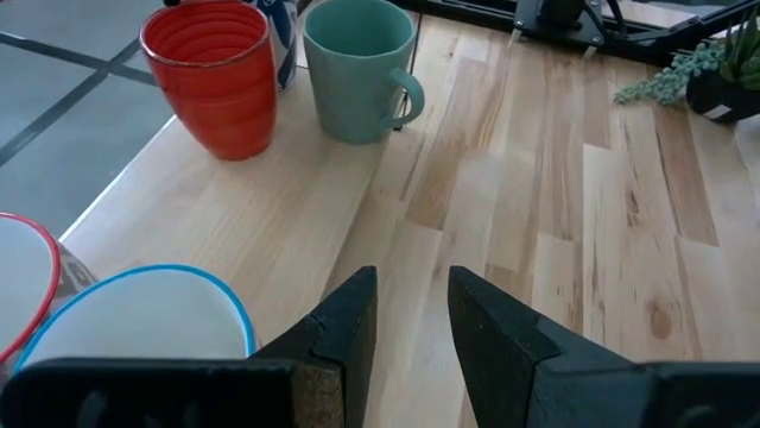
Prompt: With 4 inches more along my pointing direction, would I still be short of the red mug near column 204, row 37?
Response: Yes

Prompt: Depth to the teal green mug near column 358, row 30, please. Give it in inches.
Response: 13.2 inches

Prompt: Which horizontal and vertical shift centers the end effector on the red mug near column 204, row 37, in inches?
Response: 5.9 inches to the left, 3.4 inches up

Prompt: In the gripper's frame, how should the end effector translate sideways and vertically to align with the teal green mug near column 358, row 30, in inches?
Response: 1.3 inches to the left, 3.7 inches up

